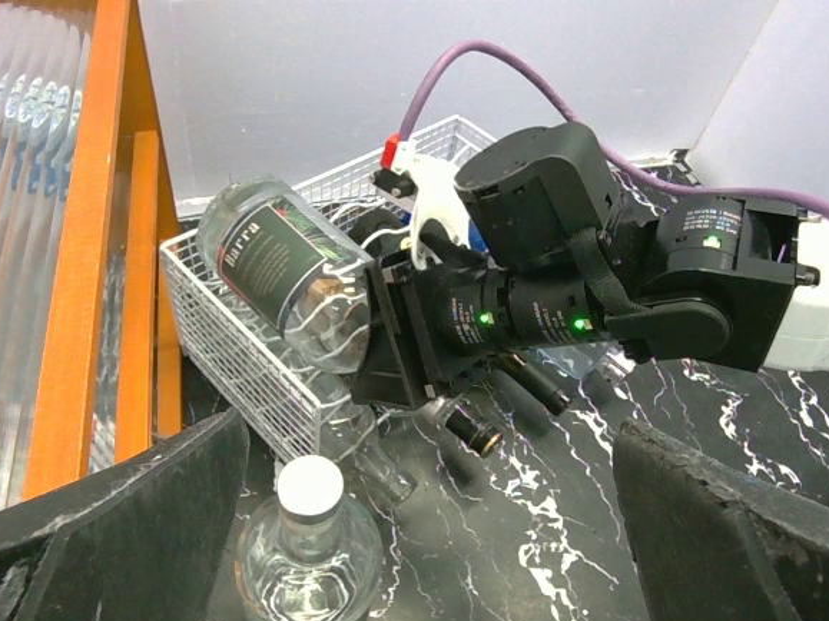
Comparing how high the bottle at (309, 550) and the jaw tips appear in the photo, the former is lower.
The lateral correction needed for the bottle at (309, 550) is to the left.
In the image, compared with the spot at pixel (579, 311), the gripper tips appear lower.
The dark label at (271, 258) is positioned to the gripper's left.
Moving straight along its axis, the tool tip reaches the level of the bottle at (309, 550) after 0.05 metres.
